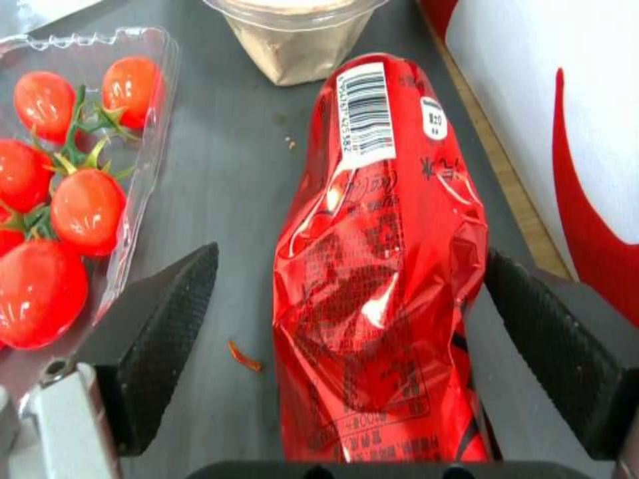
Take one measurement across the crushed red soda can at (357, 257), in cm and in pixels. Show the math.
Actual size ≈ 6.9 cm
Edges: (275, 258), (486, 257)
Size in the image = √((486 - 275)² + (258 - 257)²) = 211 px
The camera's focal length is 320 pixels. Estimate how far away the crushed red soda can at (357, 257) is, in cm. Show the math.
Distance = focal length · actual size / size in the image = 320 · 6.9 / 211 = 10.5 cm
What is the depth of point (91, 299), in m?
0.14
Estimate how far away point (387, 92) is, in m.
0.12
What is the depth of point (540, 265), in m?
0.14
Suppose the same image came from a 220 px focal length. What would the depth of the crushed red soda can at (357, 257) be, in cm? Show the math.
Distance = focal length · actual size / size in the image = 220 · 6.9 / 211 = 7.2 cm
